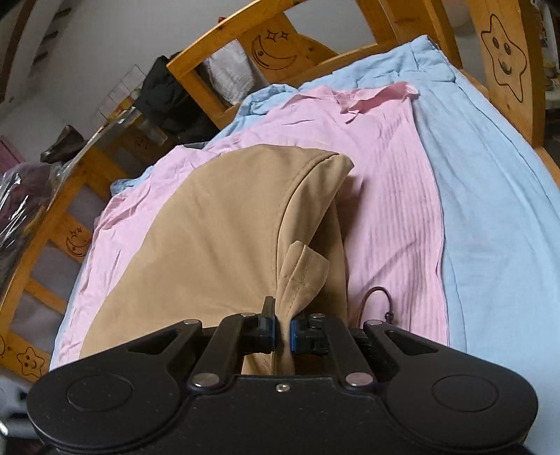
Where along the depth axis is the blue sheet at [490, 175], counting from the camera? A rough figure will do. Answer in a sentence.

It's 18 cm away.

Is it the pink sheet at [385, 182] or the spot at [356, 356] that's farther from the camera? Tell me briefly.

The pink sheet at [385, 182].

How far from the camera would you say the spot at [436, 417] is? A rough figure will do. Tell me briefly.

Somewhere near 4 cm.

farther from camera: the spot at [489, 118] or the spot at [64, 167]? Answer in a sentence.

The farther one is the spot at [64, 167].

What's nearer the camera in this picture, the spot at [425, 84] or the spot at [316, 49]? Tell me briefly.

The spot at [425, 84], I think.

